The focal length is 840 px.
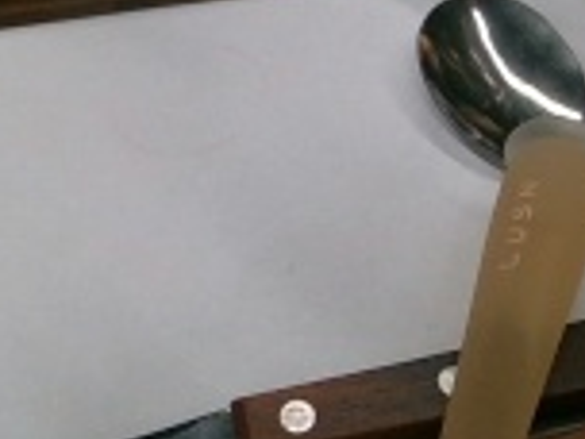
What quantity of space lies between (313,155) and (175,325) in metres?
0.049

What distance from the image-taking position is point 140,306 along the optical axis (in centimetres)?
15.9

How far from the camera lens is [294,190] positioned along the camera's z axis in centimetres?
17.6

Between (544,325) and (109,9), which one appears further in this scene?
(109,9)

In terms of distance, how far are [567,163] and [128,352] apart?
0.282 ft

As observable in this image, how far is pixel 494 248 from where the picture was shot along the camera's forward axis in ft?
0.477

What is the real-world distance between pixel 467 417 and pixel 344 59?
0.332ft

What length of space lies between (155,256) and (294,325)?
0.105ft

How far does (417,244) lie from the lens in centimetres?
16.5

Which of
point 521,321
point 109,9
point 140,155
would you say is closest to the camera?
point 521,321

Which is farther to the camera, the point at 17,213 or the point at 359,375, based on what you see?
the point at 17,213

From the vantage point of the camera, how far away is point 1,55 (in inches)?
8.24

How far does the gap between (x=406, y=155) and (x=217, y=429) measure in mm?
73

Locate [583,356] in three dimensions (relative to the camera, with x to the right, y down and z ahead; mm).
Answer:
(47, 22, 142)

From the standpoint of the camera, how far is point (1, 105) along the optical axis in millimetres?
197

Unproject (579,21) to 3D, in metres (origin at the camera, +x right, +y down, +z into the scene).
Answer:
(0.069, -0.048, 0.205)

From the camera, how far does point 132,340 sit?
0.507ft

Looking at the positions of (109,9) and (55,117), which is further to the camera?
(109,9)

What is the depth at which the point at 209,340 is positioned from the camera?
0.154 meters

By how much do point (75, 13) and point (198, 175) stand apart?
0.071 m

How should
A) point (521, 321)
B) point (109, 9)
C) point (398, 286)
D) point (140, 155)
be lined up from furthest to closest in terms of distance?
point (109, 9) → point (140, 155) → point (398, 286) → point (521, 321)

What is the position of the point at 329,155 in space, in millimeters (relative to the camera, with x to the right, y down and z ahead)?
(8, -14, 181)

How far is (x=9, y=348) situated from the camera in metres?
0.155
